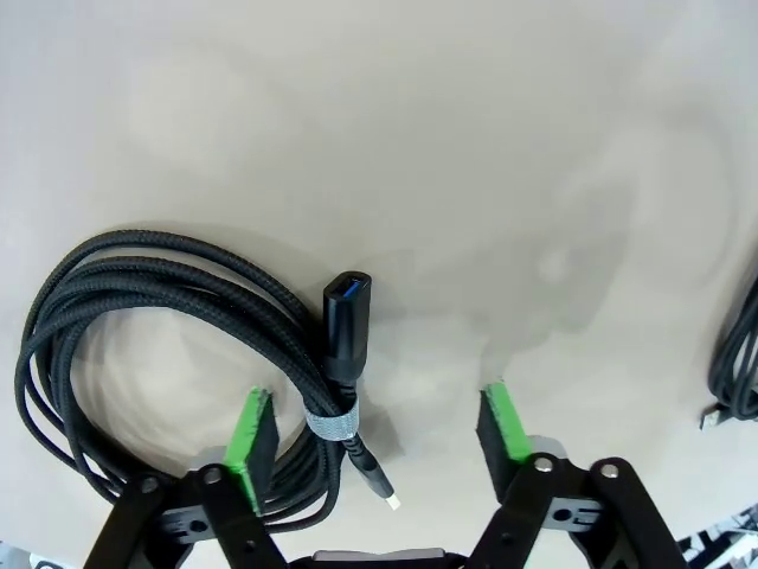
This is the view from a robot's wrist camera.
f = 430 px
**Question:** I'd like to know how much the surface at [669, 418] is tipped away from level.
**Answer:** 0°

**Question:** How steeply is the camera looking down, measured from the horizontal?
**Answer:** 60°

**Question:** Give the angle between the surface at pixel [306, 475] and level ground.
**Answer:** 8°

